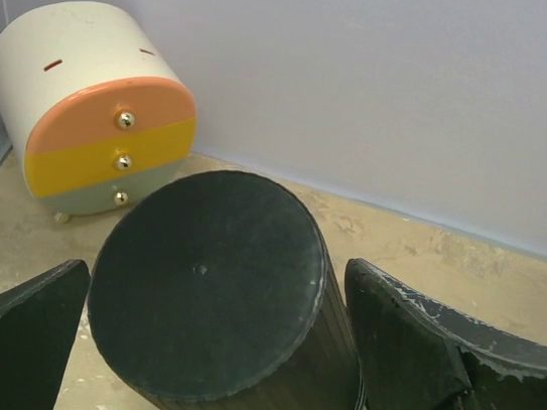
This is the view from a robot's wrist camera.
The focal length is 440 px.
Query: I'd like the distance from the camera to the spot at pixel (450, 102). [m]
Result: 0.676 metres
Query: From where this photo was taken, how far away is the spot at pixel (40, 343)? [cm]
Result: 10.7 centimetres
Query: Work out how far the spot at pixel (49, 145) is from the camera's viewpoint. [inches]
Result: 18.4 inches
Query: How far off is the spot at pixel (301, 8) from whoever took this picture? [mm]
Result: 584 millimetres
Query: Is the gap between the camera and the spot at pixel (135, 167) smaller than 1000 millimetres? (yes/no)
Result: Yes
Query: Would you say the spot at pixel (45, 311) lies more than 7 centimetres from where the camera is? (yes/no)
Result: Yes
